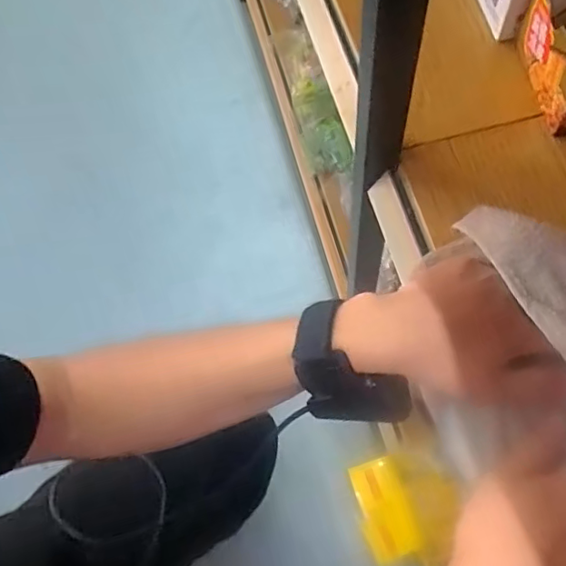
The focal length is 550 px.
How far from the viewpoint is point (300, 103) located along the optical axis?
94.5 centimetres

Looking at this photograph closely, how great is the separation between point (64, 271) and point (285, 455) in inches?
37.32

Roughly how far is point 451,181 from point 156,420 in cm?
27.4

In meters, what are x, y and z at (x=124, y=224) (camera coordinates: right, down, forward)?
(-0.416, -0.152, 1.549)

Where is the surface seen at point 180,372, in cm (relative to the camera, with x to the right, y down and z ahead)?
(-6.4, 5.9, 36.6)

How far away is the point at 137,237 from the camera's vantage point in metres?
1.555

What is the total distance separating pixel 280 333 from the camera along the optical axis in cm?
36.3

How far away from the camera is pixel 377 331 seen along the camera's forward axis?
12.98 inches

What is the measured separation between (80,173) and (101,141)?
11.1cm

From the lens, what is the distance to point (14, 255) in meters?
1.528

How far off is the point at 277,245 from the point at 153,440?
0.918 meters

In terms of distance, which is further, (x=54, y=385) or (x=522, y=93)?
(x=522, y=93)

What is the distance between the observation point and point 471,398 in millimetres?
329

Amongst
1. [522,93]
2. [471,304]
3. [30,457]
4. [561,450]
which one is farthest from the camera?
[522,93]

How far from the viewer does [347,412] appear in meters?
0.382

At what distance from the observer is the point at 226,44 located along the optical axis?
1343 millimetres

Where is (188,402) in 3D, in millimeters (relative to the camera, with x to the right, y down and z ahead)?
(-59, 79, 370)

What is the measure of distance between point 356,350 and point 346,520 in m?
0.594

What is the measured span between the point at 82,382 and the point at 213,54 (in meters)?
1.163

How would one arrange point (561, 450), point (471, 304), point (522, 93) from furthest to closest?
point (522, 93)
point (471, 304)
point (561, 450)

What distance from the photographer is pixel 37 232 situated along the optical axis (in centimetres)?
151.8

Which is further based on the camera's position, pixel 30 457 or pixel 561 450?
pixel 30 457
